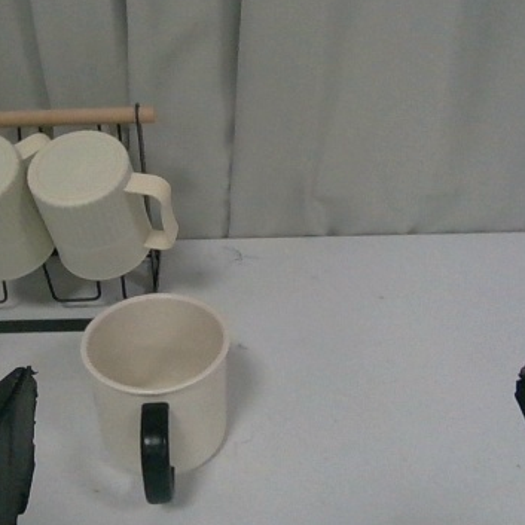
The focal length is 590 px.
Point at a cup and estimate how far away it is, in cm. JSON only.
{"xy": [88, 192], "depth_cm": 41.1}
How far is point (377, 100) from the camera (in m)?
0.533
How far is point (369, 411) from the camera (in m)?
0.425
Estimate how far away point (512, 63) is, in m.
0.516
